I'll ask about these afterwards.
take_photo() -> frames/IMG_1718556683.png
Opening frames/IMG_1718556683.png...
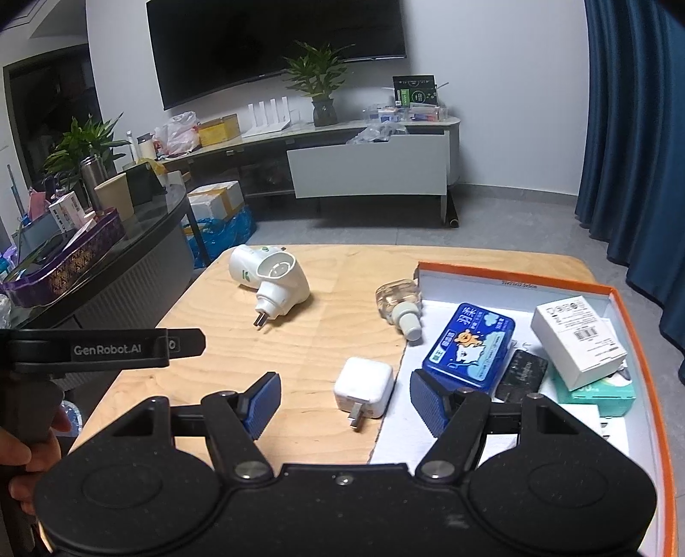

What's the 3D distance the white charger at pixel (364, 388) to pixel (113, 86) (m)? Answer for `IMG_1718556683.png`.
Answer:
2.40
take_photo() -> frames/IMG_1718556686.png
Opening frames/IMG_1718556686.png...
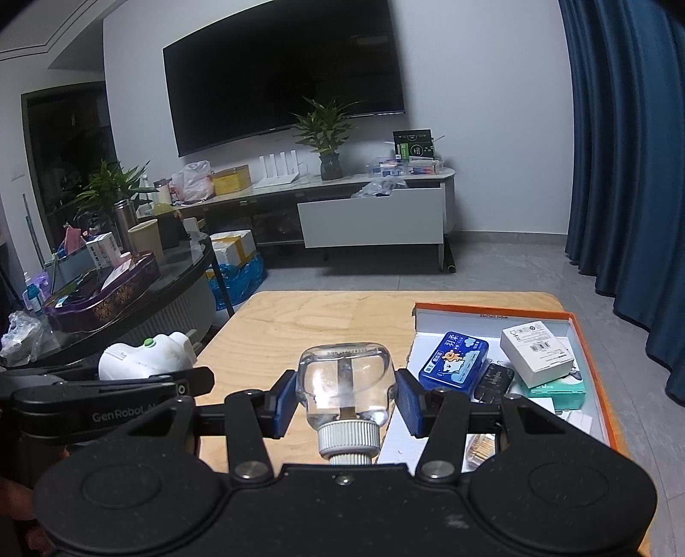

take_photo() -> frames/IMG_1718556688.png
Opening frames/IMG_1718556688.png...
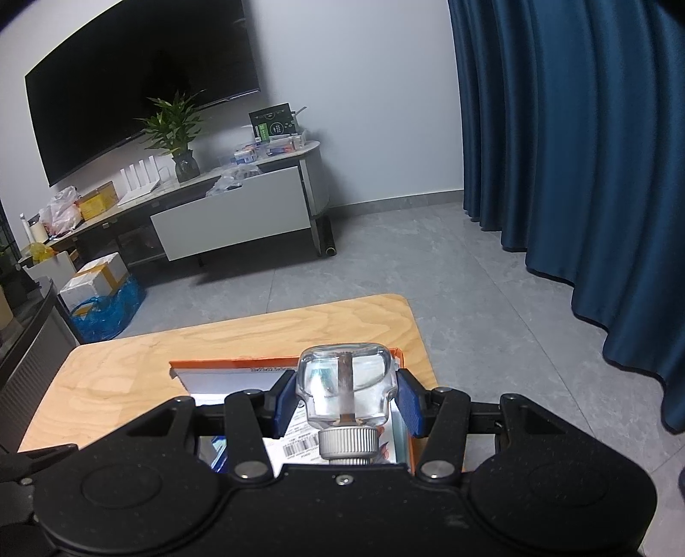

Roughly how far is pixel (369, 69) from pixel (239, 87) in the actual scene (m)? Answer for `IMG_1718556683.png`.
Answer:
0.65
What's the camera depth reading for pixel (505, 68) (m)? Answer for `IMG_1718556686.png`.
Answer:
1.08
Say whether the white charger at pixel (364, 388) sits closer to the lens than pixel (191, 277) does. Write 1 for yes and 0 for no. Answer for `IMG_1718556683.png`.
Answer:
1
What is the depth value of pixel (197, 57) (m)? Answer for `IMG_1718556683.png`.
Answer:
1.15
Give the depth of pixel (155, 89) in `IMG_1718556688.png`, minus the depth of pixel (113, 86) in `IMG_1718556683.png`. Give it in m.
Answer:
-0.32
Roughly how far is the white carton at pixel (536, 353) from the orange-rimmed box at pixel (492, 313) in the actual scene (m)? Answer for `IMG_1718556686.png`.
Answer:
0.11
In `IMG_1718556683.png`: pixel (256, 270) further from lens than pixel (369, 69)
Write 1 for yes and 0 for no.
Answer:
0
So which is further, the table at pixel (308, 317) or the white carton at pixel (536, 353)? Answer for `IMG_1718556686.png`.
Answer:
table
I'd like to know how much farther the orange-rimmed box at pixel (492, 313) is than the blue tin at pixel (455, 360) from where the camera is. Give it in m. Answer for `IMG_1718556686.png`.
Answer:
0.05
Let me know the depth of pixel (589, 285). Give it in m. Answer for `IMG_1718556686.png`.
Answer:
1.12
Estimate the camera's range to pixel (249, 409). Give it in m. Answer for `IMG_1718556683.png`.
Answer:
0.09
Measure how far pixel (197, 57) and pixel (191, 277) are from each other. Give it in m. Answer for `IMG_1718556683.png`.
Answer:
1.31
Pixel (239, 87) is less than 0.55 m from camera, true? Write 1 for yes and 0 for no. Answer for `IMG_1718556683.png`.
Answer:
0
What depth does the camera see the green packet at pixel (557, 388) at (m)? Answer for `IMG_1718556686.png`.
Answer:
0.27
